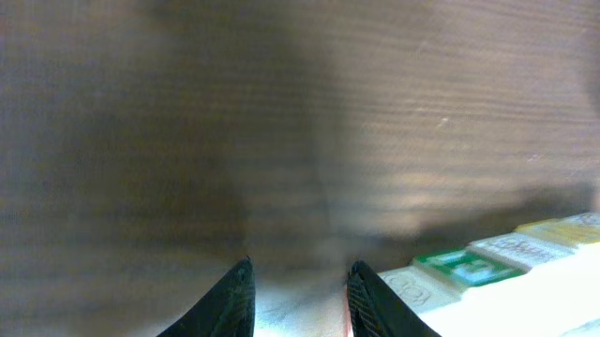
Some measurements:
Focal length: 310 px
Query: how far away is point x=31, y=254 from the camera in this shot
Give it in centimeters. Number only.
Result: 8.3
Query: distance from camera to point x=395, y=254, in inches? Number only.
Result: 4.9
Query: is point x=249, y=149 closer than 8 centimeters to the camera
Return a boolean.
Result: false
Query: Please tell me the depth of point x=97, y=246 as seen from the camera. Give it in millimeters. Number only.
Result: 88
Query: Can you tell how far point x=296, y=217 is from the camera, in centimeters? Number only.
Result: 10.9
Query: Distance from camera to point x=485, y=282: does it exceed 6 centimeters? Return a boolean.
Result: true
